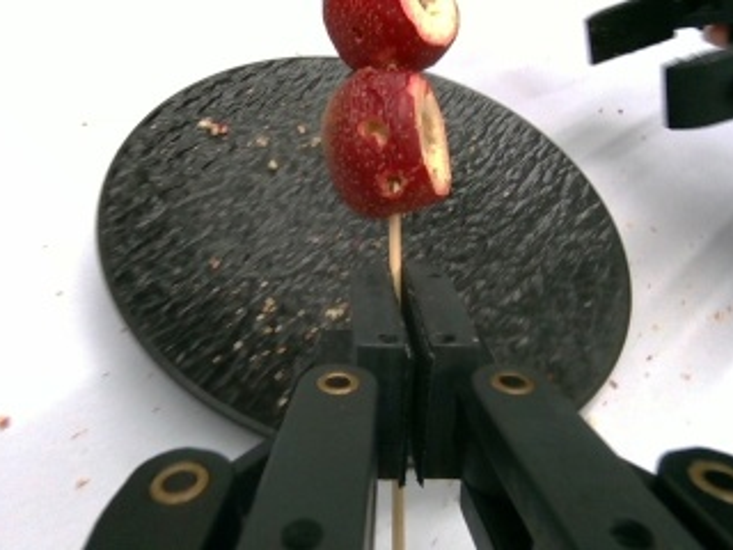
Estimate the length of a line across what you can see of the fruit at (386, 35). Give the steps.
Real size: about 2.5 cm
Opposite edges: (330, 35), (456, 35)
Size in the image = 456 - 330 = 126 px
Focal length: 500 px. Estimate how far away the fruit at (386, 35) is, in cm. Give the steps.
Depth = focal length * real size / size in the image = 500 * 2.5 / 126 = 9.9 cm
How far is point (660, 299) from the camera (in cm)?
22.4
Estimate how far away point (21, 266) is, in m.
0.18
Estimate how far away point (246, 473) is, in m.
0.07
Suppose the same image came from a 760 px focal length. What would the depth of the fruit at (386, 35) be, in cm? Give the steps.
Depth = focal length * real size / size in the image = 760 * 2.5 / 126 = 15.1 cm
